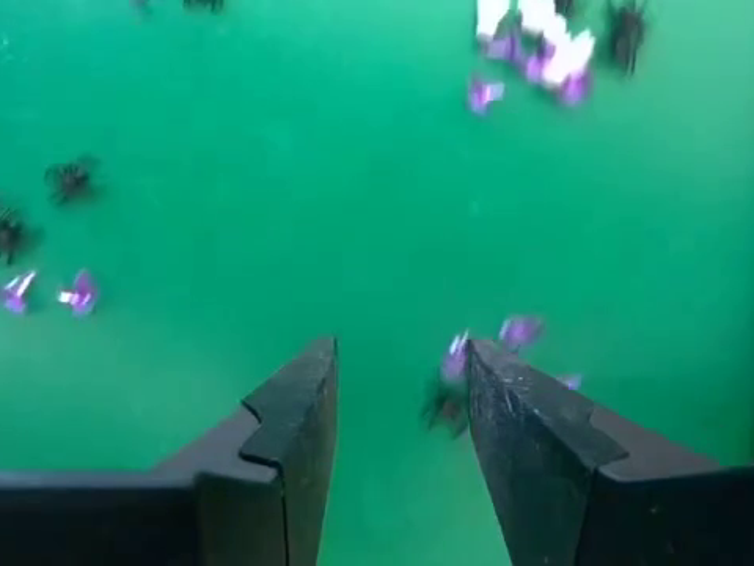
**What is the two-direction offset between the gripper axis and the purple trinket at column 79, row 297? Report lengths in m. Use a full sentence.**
The in-plane displacement from the gripper axis to the purple trinket at column 79, row 297 amounts to 0.167 m to the left and 0.052 m down.

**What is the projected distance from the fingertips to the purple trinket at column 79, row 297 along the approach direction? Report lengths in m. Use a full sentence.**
Along the gripper's pointing direction, the purple trinket at column 79, row 297 lies ahead of the fingertips by 0.163 m.

